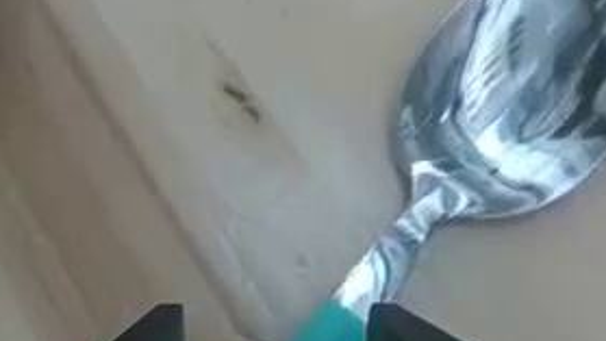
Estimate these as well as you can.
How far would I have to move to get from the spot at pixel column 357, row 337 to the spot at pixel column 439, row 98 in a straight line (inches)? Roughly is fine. 2
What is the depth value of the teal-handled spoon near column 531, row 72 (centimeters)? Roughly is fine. 14
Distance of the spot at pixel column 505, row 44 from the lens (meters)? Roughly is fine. 0.15
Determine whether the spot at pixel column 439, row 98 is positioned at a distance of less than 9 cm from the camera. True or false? False
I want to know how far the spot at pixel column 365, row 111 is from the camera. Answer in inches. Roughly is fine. 6
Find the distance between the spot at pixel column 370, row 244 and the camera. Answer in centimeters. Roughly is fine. 14
